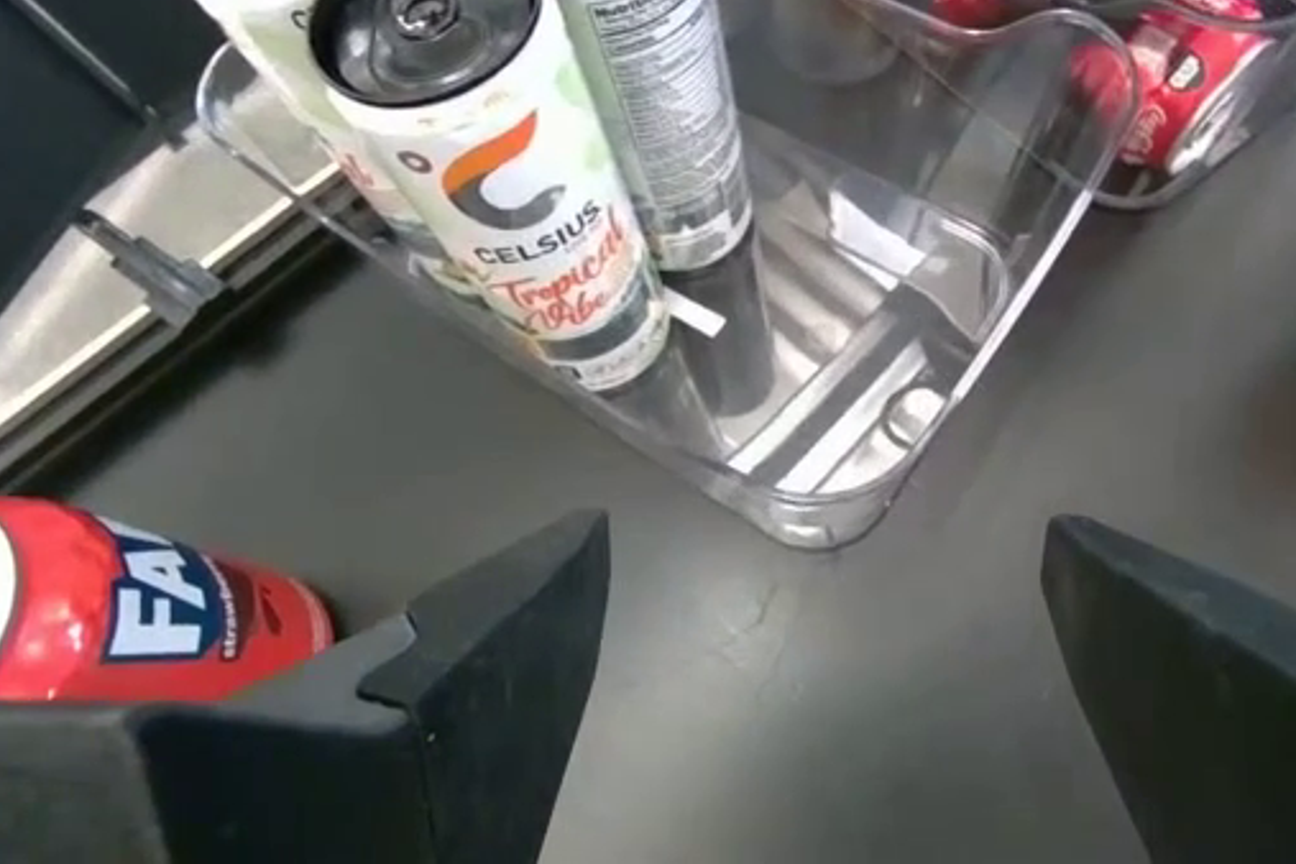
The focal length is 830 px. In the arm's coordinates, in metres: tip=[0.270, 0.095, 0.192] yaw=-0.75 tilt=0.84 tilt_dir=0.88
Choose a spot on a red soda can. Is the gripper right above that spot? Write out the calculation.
Red soda can: pixel (1195, 57)
Going straight down, the gripper lands at: (824, 730)
Gap right in the image: about 0.129 m
Gap up in the image: about 0.193 m
Image right, in the arm's axes = (cos(yaw), sin(yaw)) = (cos(-0.75), sin(-0.75)) = (0.732, -0.682)
Image up, in the arm's axes = (-sin(yaw), cos(yaw)) = (0.682, 0.732)
Move = gap right * image right + gap up * image up = 0.129 * (0.732, -0.682) + 0.193 * (0.682, 0.732) = (0.226, 0.053) m
Target = tip + move = (0.270, 0.095) + (0.226, 0.053) = (0.496, 0.148) m
Length of the move = sqrt(0.226^2 + 0.053^2) = 0.232 m
Lined up (within 0.02 m)? 0.232 >= 0.02, so no
